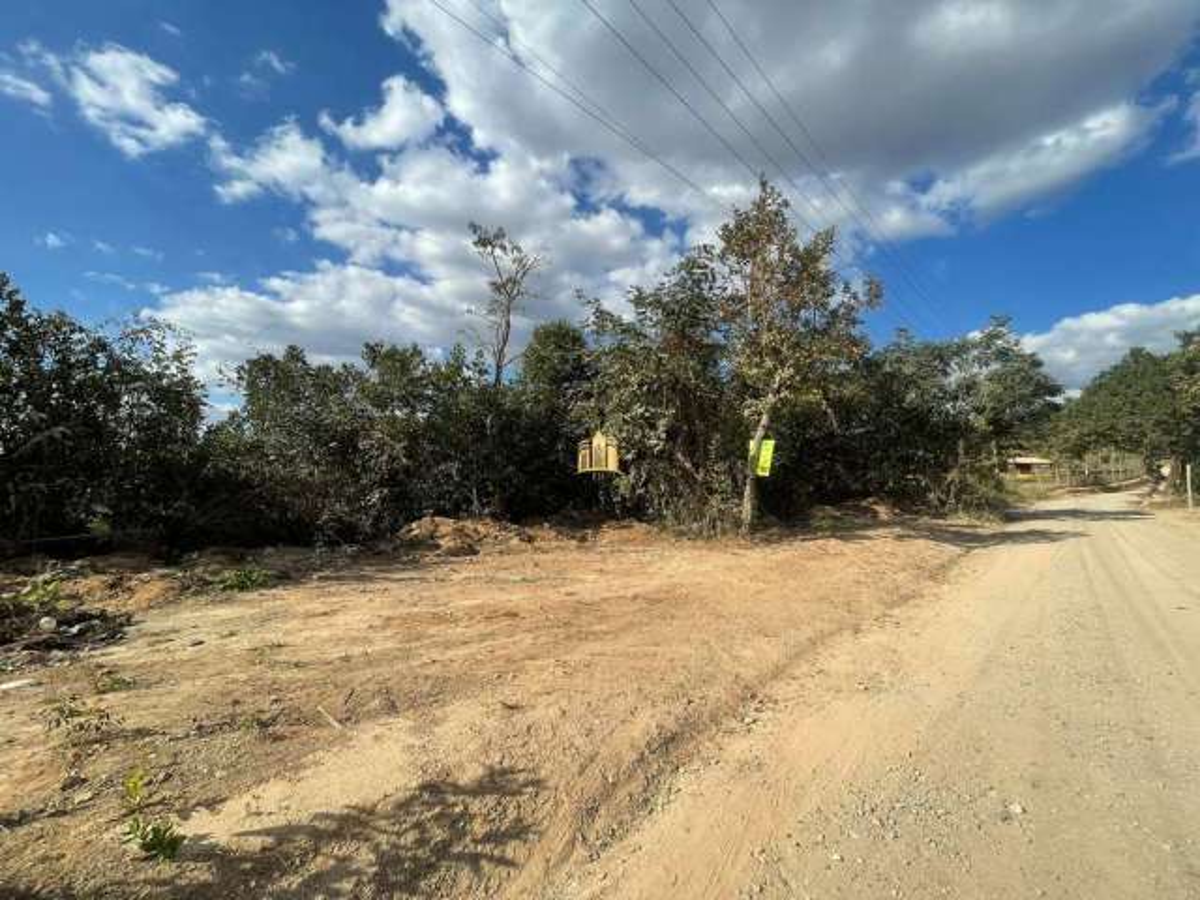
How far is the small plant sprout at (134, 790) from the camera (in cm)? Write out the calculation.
Edges: (135, 768), (135, 812)
True span ≈ 20.5 cm
Span in pixels = 812 − 768 = 44 px
Focal length ≈ 640 px
Distance = focal length × true span ÷ span in pixels = 640 × 20.5 ÷ 44 = 298.2 cm
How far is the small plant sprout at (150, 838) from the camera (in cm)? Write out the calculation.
Edges: (123, 838), (186, 838)
True span ≈ 25.3 cm
Span in pixels = 186 − 123 = 63 px
Distance = focal length × true span ÷ span in pixels = 640 × 25.3 ÷ 63 = 257.0 cm
